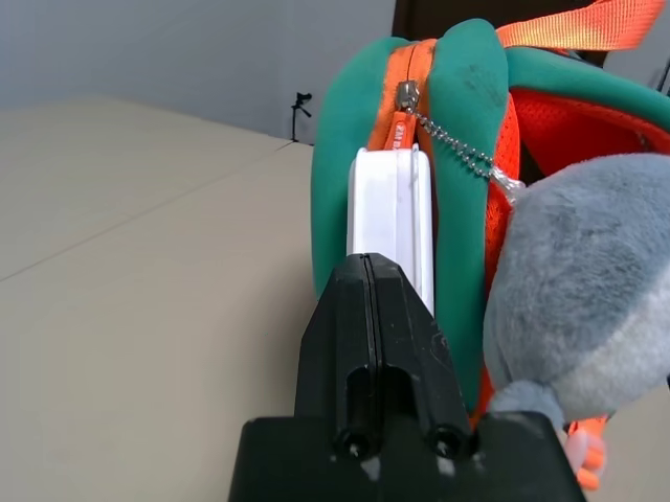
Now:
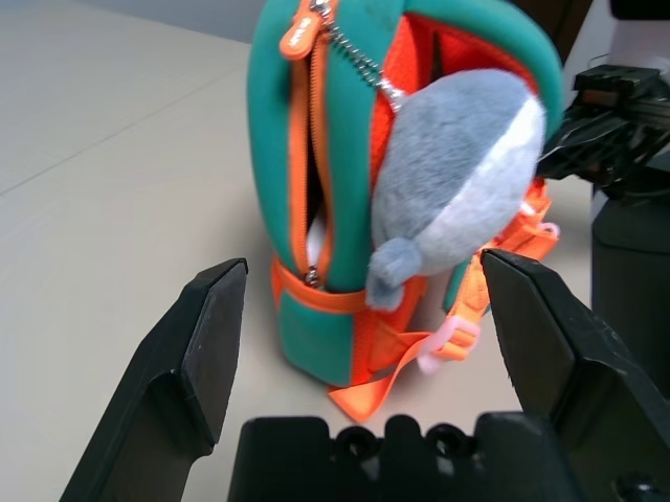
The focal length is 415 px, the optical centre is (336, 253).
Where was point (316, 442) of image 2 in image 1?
on the gripper
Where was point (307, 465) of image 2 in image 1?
on the gripper
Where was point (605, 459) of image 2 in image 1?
on the gripper
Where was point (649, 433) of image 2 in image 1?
on the gripper
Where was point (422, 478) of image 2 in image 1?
on the gripper
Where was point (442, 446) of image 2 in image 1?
on the gripper
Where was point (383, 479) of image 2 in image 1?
on the gripper
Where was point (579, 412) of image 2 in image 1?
on the gripper
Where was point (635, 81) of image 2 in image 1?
out of view
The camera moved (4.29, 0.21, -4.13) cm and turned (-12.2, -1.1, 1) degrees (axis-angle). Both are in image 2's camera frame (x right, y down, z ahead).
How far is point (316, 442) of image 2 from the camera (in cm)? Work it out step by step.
In image 1: it moves with the camera, so can't triangulate
Estimated depth ~ 6.4 cm
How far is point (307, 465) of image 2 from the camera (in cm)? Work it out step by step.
In image 1: it moves with the camera, so can't triangulate
Estimated depth ~ 6.1 cm
